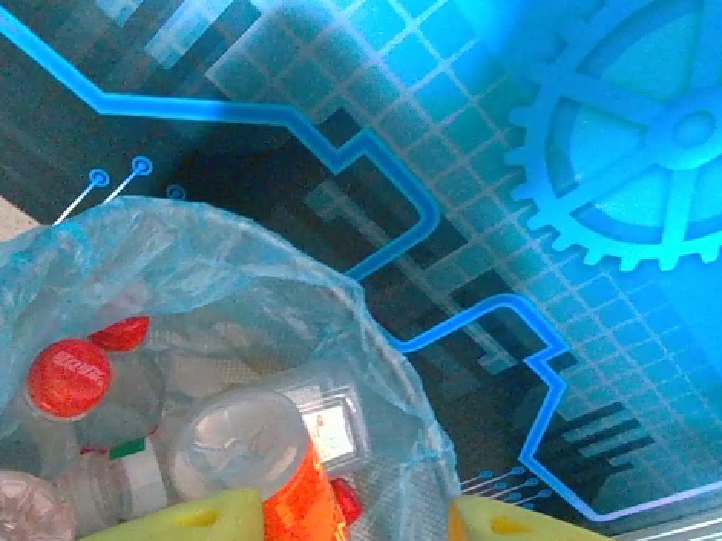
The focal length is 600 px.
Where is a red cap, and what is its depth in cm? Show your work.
Pixel: (69, 379)
Edge pixels: (39, 408), (98, 348)
Size in pixels = sqrt((98 - 39)^2 + (408 - 348)^2) = 84 px
True size ≈ 3.3 cm
Distance = focal length * true size / size in pixels = 600 * 3.3 / 84 = 23.6 cm
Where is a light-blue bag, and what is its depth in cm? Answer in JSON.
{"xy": [150, 256], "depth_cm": 25.9}
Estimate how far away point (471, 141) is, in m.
0.483
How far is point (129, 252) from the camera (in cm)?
24.8
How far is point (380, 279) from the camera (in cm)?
58.9
